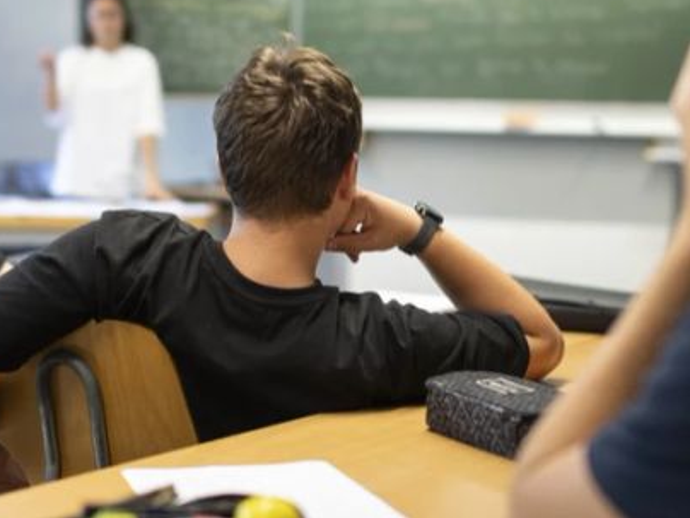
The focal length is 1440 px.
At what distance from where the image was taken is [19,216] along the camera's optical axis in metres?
4.88

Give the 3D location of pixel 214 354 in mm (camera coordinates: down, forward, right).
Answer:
(121, 1820, -165)

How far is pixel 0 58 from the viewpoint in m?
8.55

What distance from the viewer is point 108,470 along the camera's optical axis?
141 cm

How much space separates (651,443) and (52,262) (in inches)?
45.2

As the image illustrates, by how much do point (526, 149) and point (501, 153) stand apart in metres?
0.13

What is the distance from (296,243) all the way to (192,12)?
529 centimetres

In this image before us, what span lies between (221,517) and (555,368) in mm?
1161

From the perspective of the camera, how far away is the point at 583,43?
616 centimetres

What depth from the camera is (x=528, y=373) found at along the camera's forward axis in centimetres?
202

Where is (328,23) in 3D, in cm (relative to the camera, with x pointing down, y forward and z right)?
(-111, 673, -8)

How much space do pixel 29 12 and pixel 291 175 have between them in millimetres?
7054

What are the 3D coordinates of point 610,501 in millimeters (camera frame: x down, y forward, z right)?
(144, 855, 158)

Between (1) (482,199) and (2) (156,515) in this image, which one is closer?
(2) (156,515)

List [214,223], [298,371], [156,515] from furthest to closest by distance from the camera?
[214,223], [298,371], [156,515]

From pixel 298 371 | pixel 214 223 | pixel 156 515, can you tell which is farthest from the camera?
pixel 214 223

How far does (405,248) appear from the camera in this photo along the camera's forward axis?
6.91 ft

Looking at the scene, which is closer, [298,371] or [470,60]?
[298,371]

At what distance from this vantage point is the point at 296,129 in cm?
183

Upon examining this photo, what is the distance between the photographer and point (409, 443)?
5.25 ft

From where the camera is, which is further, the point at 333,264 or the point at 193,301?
the point at 333,264

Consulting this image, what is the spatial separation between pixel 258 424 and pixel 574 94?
4.60 metres

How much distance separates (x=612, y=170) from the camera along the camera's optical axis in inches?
246
